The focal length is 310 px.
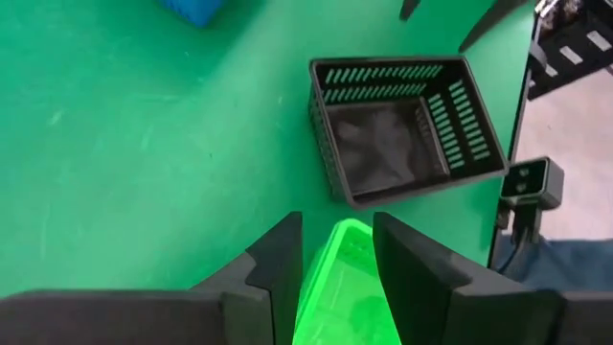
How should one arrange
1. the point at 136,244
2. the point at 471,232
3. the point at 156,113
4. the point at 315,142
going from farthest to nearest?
the point at 471,232 > the point at 315,142 > the point at 156,113 > the point at 136,244

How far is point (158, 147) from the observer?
220 mm

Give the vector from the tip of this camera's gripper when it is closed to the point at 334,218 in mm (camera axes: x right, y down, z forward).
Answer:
(11, 15, 142)

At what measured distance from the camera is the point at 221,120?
0.241 meters

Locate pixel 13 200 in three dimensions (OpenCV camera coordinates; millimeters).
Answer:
(-177, 15, 184)

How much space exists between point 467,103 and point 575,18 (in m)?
0.478

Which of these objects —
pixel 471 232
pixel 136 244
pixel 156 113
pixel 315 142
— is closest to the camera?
pixel 136 244

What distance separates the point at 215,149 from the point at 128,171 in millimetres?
59

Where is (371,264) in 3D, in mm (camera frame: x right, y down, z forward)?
(48, 68, 238)

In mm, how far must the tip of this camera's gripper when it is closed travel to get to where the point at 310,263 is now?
135

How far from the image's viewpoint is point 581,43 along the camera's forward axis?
1.836 ft

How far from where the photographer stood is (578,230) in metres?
1.713

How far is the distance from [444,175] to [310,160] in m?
0.132

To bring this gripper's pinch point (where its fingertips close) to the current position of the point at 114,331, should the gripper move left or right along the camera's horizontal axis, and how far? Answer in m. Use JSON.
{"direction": "left", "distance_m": 0.033}

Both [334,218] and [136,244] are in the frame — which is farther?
[334,218]

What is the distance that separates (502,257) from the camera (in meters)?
0.299

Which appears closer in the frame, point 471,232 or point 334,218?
point 334,218

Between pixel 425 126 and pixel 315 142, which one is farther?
pixel 425 126

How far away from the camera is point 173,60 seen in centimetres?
24.0

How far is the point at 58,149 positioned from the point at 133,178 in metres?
0.048

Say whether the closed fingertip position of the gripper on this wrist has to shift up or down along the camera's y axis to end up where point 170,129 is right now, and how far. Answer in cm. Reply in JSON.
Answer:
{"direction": "up", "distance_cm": 5.2}

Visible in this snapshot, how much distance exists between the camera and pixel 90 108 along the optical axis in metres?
0.211

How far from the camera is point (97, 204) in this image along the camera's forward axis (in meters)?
0.198

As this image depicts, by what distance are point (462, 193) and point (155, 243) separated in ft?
0.894

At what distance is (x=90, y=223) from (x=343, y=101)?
211 mm

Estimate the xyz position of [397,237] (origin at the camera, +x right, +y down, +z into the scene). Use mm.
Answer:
(24, 16, 82)

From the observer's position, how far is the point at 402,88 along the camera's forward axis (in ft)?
0.940
